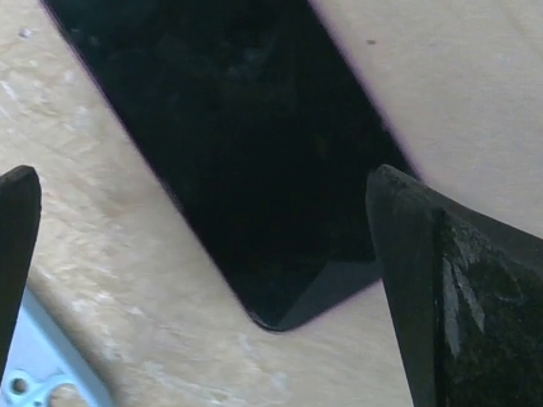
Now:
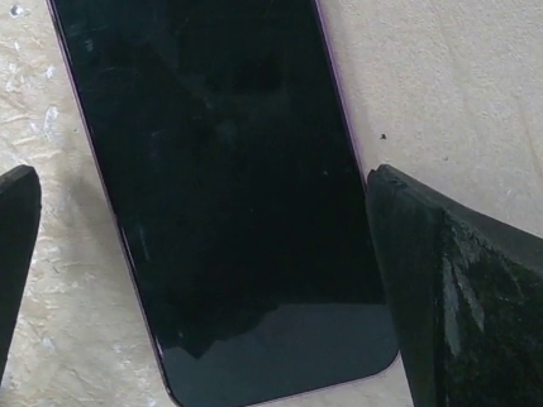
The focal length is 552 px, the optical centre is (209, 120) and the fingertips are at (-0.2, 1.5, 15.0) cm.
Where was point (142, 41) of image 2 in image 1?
[137, 23]
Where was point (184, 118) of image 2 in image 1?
[192, 78]
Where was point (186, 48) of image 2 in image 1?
[176, 17]
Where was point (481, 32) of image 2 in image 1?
out of view
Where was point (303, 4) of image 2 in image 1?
out of view
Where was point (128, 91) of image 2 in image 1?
[139, 69]
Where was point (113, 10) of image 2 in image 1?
[105, 5]
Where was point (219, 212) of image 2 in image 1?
[248, 150]
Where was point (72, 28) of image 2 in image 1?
[76, 31]
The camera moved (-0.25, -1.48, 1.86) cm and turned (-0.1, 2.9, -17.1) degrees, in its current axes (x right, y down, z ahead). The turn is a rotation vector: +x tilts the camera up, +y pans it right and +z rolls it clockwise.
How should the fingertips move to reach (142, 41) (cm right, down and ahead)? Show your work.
Same point in image 1: (137, 23)
Lens distortion: small
Without the rotation = (137, 23) rotated by (0.1, -2.9, 17.1) degrees = (141, 0)
Parallax in y = 0 - 41 = -41 px
Pixels from centre = 0 - 120 = -120 px
Depth = (focal length · move down - pixels from centre · move ahead) / parallax = (552 · (-1.48) - (-120) · 1.86) / (-41) = (-816.96 - (-223.2)) / (-41) = -593.76 / (-41) = 14.5 cm
Right of the camera = (x - centre x) · depth / focal length = (142 - 209) · 14.5 / 552 = -1.8 cm
Down from the camera = (y - centre y) · depth / focal length = (41 - 120) · 14.5 / 552 = -2.1 cm
Offset = (right, down, depth) - fingertips = (-1.8, -2.1, 14.5) - (-0.2, 1.5, 15.0) = (-1.6, -3.6, -0.5) cm
Between the fingers? no
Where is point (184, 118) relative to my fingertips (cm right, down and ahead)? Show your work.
Same point in image 1: (192, 78)
Lens distortion: small
Without the rotation = (192, 78) rotated by (0.1, -2.9, 17.1) degrees = (178, 70)
Parallax in y = 70 - 118 = -48 px
Pixels from centre = 70 - 120 = -50 px
Depth = (focal length · move down - pixels from centre · move ahead) / parallax = (552 · (-1.48) - (-50) · 1.86) / (-48) = (-816.96 - (-93)) / (-48) = -723.96 / (-48) = 15.1 cm
Right of the camera = (x - centre x) · depth / focal length = (184 - 209) · 15.1 / 552 = -0.7 cm
Down from the camera = (y - centre y) · depth / focal length = (118 - 120) · 15.1 / 552 = -0.1 cm
Offset = (right, down, depth) - fingertips = (-0.7, -0.1, 15.1) - (-0.2, 1.5, 15.0) = (-0.5, -1.6, 0.1) cm
Between the fingers? maybe
